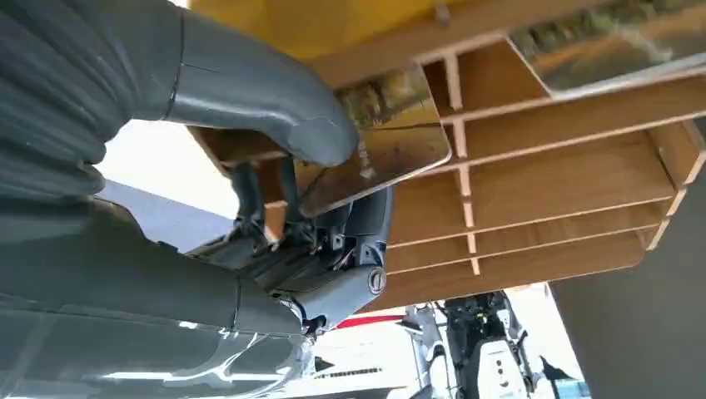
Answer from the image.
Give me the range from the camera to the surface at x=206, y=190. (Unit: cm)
34.7 cm
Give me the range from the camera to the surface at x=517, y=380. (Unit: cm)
182.1 cm
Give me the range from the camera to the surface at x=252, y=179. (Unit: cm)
16.1 cm
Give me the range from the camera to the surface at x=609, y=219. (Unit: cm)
19.7 cm
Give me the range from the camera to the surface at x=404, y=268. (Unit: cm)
22.2 cm
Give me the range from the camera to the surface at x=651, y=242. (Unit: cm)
20.2 cm
